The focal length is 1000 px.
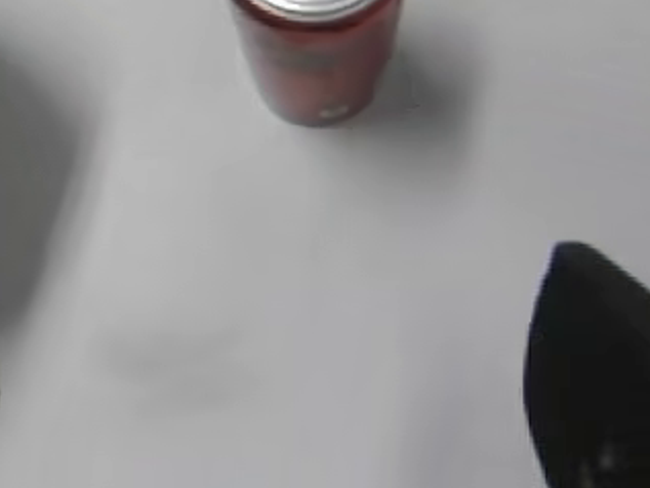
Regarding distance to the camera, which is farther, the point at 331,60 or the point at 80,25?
the point at 80,25

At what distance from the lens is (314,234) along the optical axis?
0.395 metres

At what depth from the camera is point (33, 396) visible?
39.0cm

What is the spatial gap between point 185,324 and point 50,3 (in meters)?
0.144

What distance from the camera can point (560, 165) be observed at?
0.397 metres

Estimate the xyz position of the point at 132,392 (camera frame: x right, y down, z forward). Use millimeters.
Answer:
(-74, 56, 390)

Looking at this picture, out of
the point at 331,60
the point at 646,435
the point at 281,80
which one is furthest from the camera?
the point at 281,80

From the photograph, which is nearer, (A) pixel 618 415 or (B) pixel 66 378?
(A) pixel 618 415

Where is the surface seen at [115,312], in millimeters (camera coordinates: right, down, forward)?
(-81, 26, 392)

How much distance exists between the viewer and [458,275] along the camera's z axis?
0.393 meters

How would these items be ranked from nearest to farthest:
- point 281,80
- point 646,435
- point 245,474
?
1. point 646,435
2. point 281,80
3. point 245,474

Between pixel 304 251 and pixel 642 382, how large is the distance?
301 mm

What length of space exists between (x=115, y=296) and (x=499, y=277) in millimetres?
148

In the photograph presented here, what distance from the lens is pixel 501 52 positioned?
40.1 cm

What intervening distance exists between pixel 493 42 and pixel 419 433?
155 mm

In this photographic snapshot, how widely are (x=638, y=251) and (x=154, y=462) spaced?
199 millimetres

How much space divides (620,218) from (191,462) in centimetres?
18.7

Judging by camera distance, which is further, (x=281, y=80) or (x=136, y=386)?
(x=136, y=386)

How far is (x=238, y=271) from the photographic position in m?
0.394

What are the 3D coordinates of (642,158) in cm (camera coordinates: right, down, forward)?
(12.3, -3.3, 39.7)

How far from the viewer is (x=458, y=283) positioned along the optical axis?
0.393m

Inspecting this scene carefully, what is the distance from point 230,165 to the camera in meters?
0.397

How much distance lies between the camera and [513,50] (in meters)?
0.401
